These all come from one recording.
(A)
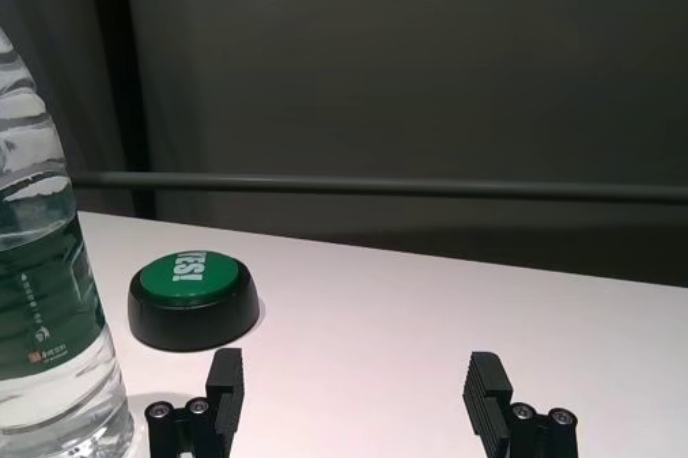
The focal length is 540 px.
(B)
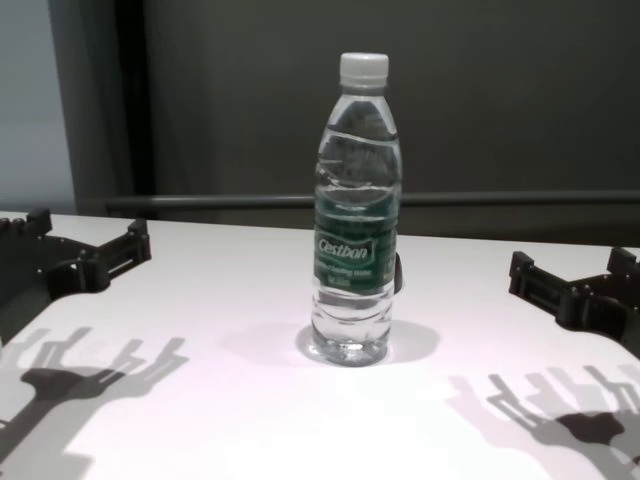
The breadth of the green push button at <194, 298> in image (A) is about 3.2 in.
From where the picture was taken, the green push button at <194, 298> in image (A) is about 12.7 in away.
